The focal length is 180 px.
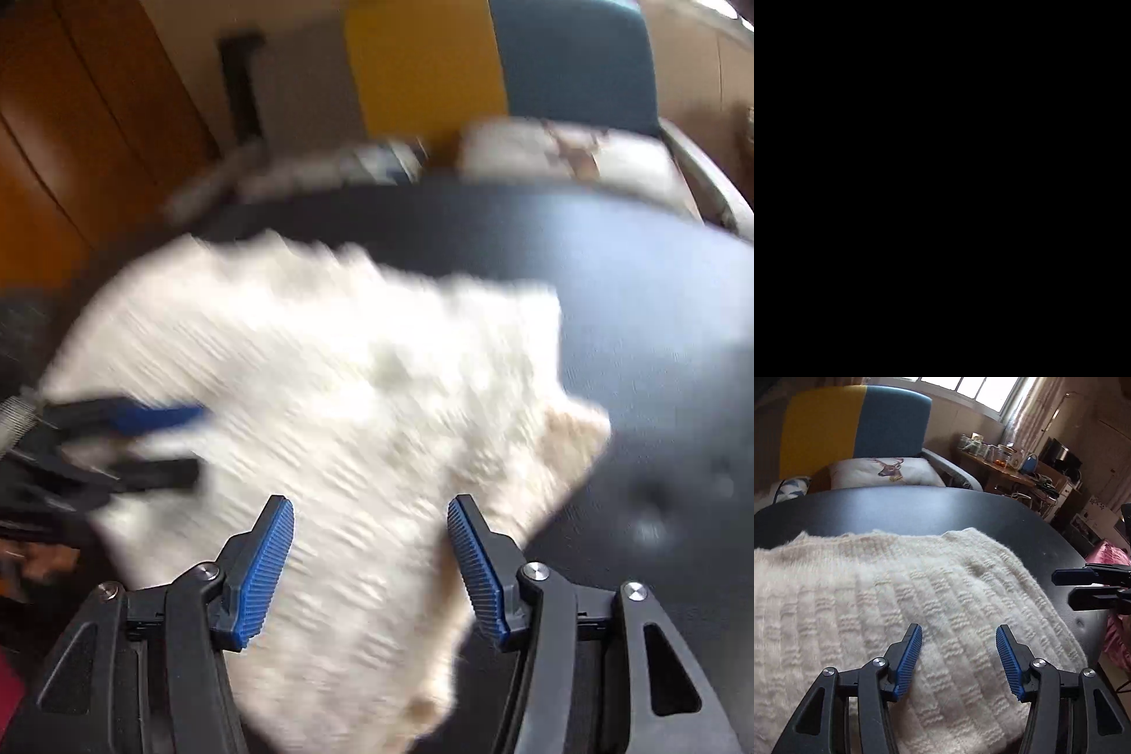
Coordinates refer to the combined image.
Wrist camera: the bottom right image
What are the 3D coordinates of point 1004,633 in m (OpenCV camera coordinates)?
(0.043, 0.047, 0.112)

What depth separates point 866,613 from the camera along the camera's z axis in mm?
145

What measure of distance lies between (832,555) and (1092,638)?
0.443m

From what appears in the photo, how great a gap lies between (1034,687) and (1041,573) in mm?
297

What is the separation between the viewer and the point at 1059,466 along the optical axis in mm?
1759

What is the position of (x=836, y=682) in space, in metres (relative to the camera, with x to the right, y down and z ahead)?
(-0.053, 0.055, 0.062)

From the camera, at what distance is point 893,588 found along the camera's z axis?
0.172 m

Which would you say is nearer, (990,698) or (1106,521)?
(990,698)

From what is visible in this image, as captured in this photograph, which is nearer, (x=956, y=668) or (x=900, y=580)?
(x=956, y=668)

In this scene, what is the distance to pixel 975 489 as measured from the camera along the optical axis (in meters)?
0.639

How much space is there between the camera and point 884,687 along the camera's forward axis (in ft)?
0.215

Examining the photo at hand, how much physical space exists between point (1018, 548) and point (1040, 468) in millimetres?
1982

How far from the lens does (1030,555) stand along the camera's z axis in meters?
0.347

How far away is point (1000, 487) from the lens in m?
1.171

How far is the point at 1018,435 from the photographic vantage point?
1.101m

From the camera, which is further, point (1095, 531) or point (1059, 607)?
point (1095, 531)

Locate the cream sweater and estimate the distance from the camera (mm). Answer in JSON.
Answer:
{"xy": [889, 609], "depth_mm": 154}

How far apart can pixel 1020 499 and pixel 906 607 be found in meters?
1.312
